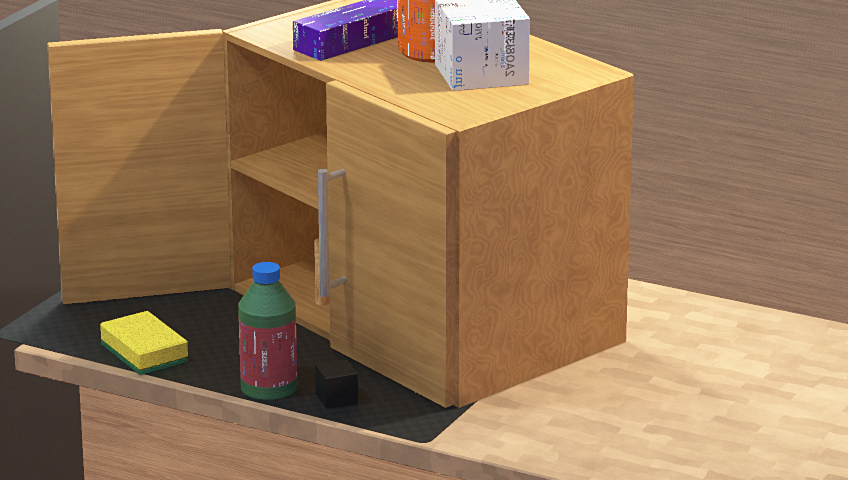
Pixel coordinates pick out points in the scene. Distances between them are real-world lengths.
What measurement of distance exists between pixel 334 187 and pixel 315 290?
0.217 meters

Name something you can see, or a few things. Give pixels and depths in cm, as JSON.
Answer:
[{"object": "bottle", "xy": [267, 336], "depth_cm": 324.7}, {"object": "box", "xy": [346, 28], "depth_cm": 333.6}]

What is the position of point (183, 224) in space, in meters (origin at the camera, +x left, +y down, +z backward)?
(0.286, -0.018, -3.498)

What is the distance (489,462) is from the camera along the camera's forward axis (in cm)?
314.5

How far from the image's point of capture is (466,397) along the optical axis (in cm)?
326.2

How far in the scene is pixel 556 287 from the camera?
3305 millimetres

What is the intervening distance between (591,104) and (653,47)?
315.0 centimetres

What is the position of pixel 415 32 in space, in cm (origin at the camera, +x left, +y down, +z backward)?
(1.0, -23.4, -330.5)

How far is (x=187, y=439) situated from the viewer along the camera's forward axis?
15.436ft

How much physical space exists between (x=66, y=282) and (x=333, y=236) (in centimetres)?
36.5

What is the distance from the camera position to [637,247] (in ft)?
17.699

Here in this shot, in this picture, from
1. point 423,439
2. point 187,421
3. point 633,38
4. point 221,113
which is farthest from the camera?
point 633,38

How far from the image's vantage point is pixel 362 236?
3.287m

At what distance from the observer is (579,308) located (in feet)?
10.963

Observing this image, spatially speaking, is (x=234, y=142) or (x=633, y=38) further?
(x=633, y=38)

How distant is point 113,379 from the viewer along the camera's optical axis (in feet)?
10.982

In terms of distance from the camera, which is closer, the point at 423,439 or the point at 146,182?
the point at 423,439

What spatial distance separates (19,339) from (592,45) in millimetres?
3126
